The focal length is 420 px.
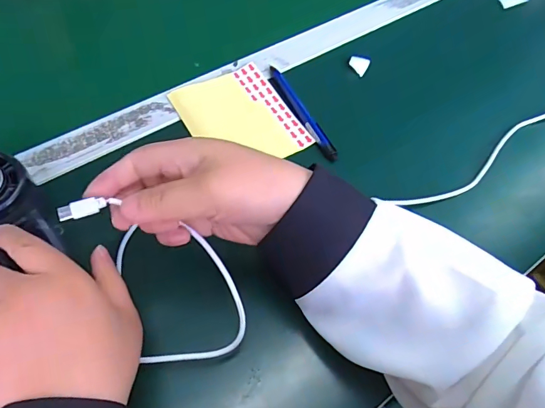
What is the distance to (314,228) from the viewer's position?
0.263m

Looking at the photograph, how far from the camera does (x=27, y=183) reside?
0.993ft

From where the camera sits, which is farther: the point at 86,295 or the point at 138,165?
the point at 138,165

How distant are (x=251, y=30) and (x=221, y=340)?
0.646 metres

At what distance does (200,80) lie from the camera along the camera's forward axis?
1.422 feet

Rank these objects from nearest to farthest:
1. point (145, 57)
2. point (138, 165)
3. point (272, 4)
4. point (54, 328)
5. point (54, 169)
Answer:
1. point (54, 328)
2. point (138, 165)
3. point (54, 169)
4. point (272, 4)
5. point (145, 57)

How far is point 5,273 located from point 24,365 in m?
0.059

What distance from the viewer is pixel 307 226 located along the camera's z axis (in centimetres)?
26.3

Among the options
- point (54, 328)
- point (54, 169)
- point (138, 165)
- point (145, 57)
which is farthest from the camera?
point (145, 57)

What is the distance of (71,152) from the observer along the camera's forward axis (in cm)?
37.6

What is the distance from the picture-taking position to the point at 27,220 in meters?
0.300

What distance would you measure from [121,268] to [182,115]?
6.40 inches

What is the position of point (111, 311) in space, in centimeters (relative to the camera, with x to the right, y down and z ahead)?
(-9.3, 6.2, 24.0)

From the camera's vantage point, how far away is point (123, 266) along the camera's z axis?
322mm

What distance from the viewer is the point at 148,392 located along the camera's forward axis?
10.61 inches

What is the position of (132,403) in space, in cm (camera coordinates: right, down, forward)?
(-8.9, 12.7, 26.4)

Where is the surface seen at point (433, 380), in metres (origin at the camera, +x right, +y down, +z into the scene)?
(0.092, 0.102, 0.239)

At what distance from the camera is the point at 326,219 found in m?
0.259

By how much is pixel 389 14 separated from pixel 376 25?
3.5 centimetres

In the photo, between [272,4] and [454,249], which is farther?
[272,4]

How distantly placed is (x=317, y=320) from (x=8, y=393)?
17.7cm

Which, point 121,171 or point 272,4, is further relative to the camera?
point 272,4

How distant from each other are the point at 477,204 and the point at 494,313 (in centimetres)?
18.6
